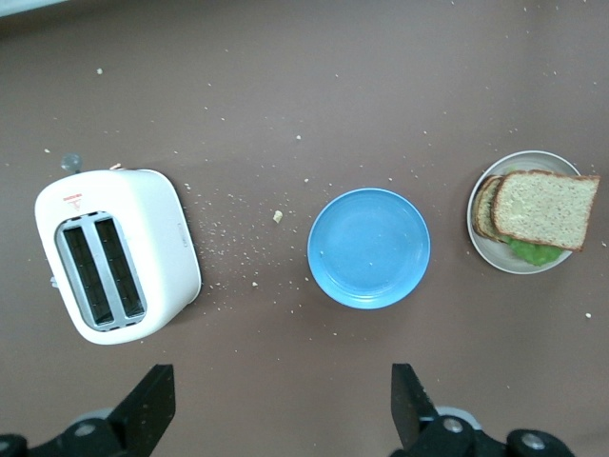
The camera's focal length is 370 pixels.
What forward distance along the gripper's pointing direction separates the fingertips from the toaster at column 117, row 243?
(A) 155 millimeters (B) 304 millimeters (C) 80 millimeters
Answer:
B
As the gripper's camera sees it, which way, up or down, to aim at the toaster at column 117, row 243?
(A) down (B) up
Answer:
B
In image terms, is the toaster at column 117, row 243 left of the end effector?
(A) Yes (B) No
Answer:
A
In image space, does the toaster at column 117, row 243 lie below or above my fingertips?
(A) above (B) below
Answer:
A
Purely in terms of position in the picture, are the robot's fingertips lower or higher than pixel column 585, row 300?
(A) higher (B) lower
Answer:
B
